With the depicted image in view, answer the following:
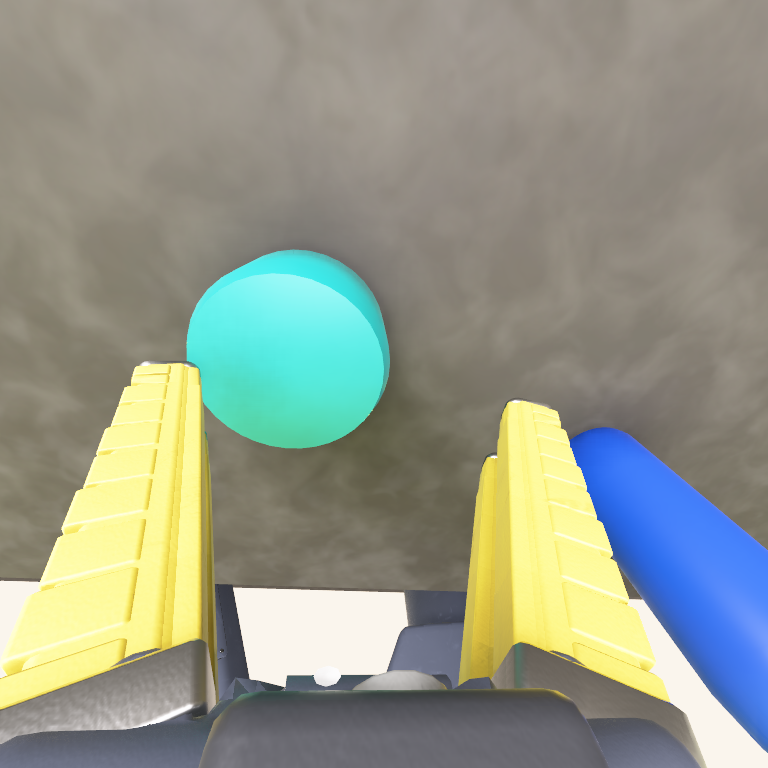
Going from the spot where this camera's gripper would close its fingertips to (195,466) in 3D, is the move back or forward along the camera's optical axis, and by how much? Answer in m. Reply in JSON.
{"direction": "back", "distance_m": 0.065}

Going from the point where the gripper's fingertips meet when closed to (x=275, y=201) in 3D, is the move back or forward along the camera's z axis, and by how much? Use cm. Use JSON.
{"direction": "forward", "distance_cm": 3.8}

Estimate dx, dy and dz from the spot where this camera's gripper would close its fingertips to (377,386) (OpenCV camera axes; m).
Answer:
(0.009, -0.016, 0.028)

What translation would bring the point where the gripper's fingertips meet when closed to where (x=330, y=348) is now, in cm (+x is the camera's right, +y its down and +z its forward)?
(-1.3, -3.4, 1.3)

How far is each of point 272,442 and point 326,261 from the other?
0.103 meters

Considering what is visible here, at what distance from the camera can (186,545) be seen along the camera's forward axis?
0.206ft

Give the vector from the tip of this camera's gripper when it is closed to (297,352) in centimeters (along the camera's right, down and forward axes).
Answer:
(-2.9, -3.2, 1.1)

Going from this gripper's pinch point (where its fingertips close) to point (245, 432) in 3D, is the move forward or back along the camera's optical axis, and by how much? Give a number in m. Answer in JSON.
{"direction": "forward", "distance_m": 0.036}

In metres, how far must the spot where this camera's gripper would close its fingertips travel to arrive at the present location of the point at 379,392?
0.034

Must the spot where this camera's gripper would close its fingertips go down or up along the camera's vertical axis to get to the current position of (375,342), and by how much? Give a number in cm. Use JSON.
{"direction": "up", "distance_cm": 3.7}

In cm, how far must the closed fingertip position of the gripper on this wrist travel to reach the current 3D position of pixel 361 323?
4.7

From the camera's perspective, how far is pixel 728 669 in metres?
0.152

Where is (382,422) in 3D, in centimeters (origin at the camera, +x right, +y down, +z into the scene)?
(-0.1, 3.0, 25.7)

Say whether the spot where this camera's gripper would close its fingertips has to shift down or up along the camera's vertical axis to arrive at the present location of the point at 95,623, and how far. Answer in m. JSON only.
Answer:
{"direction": "down", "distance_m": 0.018}

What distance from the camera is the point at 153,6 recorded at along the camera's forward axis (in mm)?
146

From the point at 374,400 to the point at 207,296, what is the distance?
0.093 meters

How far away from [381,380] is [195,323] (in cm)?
9.1

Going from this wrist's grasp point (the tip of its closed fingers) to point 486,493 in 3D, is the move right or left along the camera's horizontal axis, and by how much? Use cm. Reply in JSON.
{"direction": "right", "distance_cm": 5.2}

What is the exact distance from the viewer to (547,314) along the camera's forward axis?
0.225m

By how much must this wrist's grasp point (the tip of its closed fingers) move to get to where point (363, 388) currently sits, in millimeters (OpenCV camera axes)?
(1, -15, 26)
